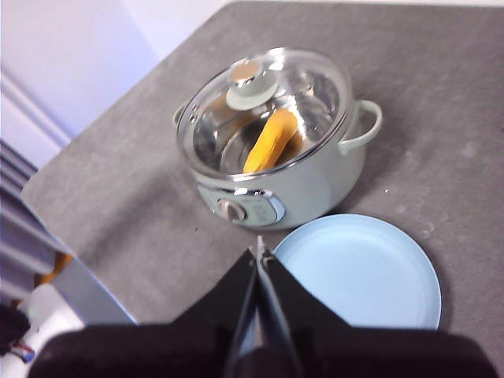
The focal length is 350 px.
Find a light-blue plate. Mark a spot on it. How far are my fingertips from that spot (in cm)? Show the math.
Where the fingertips would meet: pixel (257, 256), depth: about 13.4 cm
Light-blue plate: pixel (356, 261), depth: about 43.1 cm
Forward = object depth - fingertip depth = 43.1 - 13.4 = 29.7 cm
Right of the fingertips: about 11.9 cm
Down from the fingertips: about 6.4 cm
Total distance = sqrt(forward^2 + right^2 + down^2) = sqrt(29.7^2 + 11.9^2 + 6.4^2) = 32.6 cm
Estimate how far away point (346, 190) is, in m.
0.464
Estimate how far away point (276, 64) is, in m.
0.517
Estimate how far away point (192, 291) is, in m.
0.494
